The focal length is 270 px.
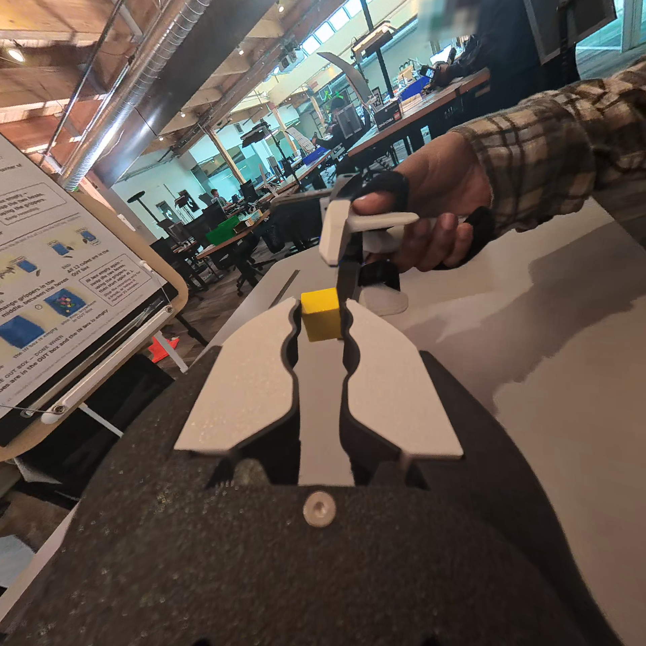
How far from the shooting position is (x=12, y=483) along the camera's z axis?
877 mm

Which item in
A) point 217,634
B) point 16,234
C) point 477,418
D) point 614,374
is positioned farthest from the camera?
point 16,234

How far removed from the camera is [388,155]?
350.4cm

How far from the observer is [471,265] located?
0.401m

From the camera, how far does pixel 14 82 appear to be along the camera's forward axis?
3280 millimetres

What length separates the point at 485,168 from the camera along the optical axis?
0.212 metres

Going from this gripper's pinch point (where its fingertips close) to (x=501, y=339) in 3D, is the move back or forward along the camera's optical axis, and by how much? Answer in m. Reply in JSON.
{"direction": "forward", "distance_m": 0.139}

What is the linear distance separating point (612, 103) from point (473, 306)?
0.657ft

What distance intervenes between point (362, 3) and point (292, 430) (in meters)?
4.136

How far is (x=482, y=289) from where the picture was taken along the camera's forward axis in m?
0.352

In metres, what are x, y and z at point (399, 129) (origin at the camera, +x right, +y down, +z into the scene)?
(0.410, -1.040, 1.453)

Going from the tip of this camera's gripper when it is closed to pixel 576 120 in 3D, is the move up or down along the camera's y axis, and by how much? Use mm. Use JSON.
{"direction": "up", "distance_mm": 149}

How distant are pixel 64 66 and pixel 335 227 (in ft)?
19.317

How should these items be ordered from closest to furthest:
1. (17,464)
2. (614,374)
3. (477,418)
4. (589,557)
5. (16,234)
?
(477,418) → (589,557) → (614,374) → (16,234) → (17,464)

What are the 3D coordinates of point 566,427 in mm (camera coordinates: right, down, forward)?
(180, 77, 200)

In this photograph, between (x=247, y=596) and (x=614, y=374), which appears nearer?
(x=247, y=596)

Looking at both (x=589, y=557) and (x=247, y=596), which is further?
(x=589, y=557)

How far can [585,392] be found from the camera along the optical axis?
0.211 metres

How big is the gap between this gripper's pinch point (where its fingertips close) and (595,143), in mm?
274

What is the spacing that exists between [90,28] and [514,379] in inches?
202.98

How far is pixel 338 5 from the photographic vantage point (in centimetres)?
479.8

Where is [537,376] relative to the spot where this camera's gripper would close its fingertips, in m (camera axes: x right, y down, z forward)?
(0.189, 0.057, 0.094)

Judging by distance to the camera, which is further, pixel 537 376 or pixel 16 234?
pixel 16 234

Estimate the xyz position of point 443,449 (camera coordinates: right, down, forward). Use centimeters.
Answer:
(2.9, 3.0, 6.4)

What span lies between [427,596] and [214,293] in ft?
15.104

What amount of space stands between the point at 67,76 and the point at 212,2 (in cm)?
240.4

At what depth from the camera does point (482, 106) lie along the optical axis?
60.36 inches
